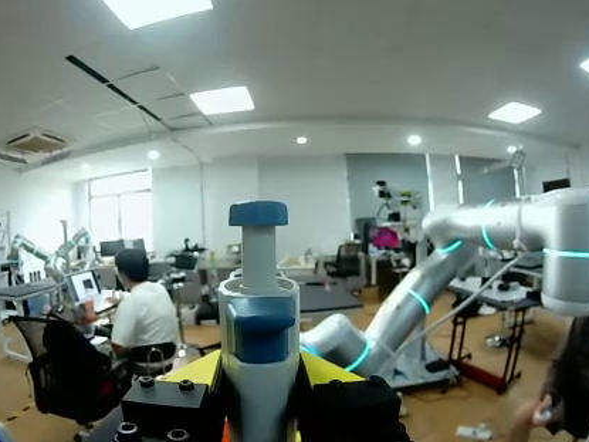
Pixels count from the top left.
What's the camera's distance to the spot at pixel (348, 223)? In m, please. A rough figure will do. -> 5.43 metres
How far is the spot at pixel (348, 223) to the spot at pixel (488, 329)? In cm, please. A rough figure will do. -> 312 centimetres
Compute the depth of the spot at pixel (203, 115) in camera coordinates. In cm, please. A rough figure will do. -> 340 centimetres
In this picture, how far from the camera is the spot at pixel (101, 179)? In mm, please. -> 5145 millimetres
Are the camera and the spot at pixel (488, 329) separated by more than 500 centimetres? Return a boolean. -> False
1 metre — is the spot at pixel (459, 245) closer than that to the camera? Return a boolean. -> True
